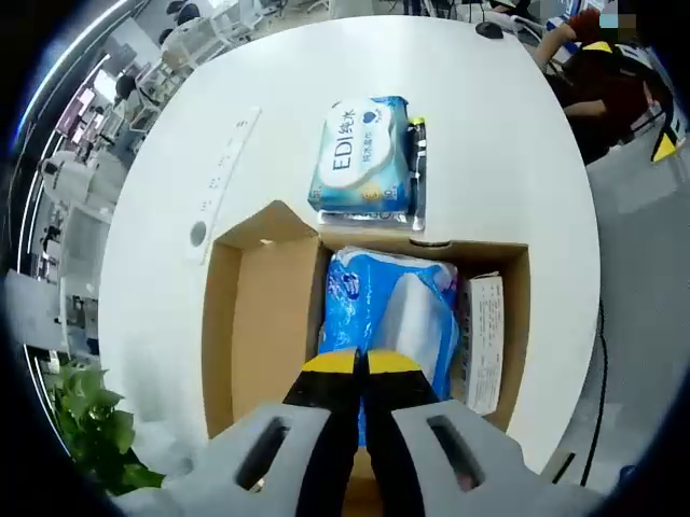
Q: From this vantage point, how far off is the spot at (x=465, y=424)? Answer in cm.
A: ~4.4 cm
Q: Is the spot at (x=163, y=255) further back in the scene than the spot at (x=461, y=168)? Write 1 for yes and 0 for no.
A: 1
Q: What's the camera depth reading for the spot at (x=487, y=154)? Answer in cm.
A: ~24.0 cm
Q: Estimate the distance between the camera and the spot at (x=543, y=303). Answer in cm.
A: ~19.1 cm
Q: Would the spot at (x=532, y=194) be farther from the viewpoint than the spot at (x=173, y=153)? Write 1 for yes and 0 for no.
A: 0
Q: How far is the spot at (x=532, y=194) away from the spot at (x=163, y=255)? Answer in cm.
A: ~58.5 cm
